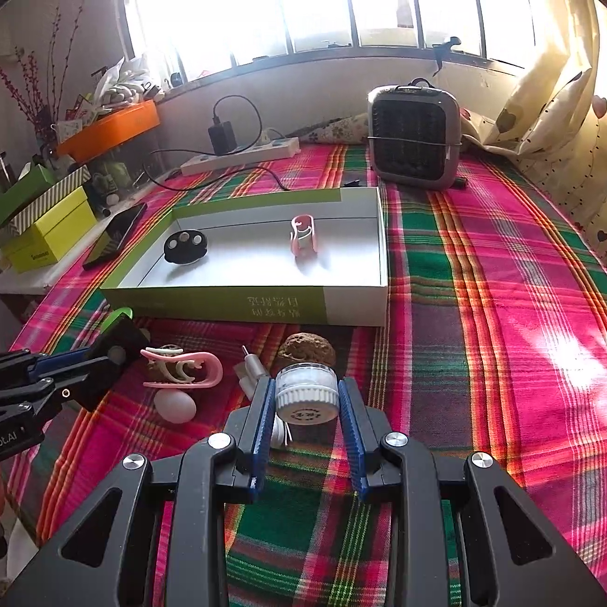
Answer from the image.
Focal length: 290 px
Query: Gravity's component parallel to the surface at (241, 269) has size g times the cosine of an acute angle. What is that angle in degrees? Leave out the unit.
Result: 89
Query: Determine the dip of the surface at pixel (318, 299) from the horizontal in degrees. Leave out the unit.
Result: 89
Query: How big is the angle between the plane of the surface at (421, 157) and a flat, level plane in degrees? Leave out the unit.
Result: 85
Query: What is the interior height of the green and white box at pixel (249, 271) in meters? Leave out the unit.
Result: 0.035
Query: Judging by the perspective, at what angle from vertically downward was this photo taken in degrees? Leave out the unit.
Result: 46
